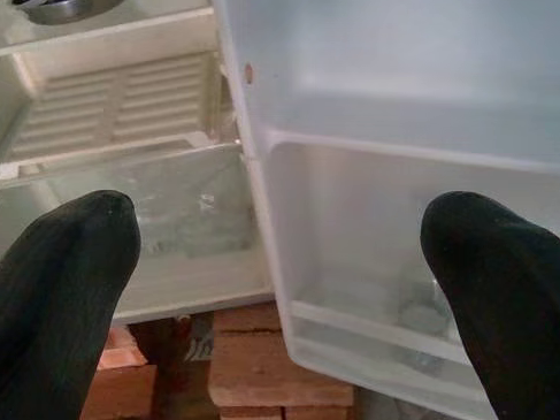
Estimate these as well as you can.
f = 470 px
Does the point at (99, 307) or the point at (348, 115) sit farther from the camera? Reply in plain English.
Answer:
That would be the point at (348, 115).
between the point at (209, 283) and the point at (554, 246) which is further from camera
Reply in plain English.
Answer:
The point at (209, 283) is more distant.
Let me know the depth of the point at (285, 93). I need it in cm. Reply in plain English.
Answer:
The camera is 36.4 cm from the point at (285, 93).
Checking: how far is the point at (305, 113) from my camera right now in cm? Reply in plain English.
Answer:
Its depth is about 35.8 cm.
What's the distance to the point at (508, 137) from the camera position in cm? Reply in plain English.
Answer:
The depth is 30.7 cm.
